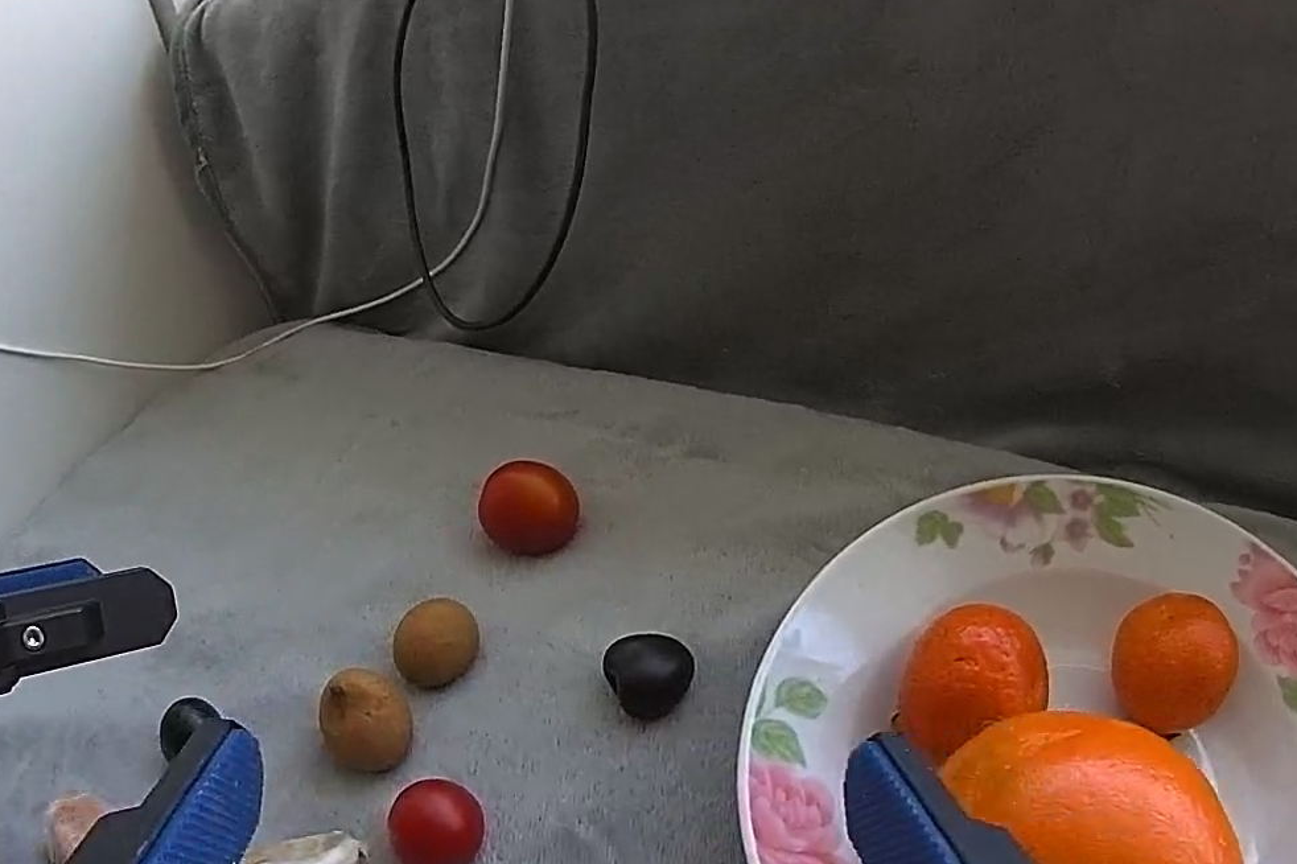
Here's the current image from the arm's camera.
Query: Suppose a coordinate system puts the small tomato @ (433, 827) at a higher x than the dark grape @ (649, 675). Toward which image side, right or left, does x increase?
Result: left
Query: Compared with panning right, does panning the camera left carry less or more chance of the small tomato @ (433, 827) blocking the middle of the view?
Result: more
